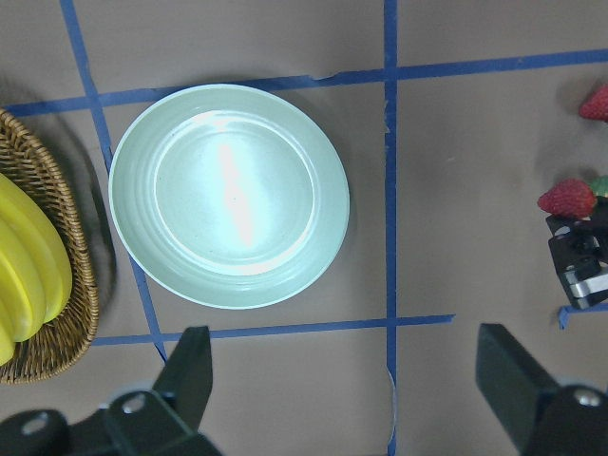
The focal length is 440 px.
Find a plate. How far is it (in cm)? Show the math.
Position in the image: (229, 187)
Opposite edges: (109, 196), (348, 196)
Size in pixels = 348 − 109 = 239 px
Actual size ≈ 19.5 cm
Depth = focal length × actual size ÷ size in pixels = 440 × 19.5 ÷ 239 = 35.9 cm
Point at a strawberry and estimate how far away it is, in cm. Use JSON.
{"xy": [571, 199], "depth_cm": 31.3}
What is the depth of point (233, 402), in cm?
48.5
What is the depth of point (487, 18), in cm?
33.0
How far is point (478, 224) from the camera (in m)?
0.40
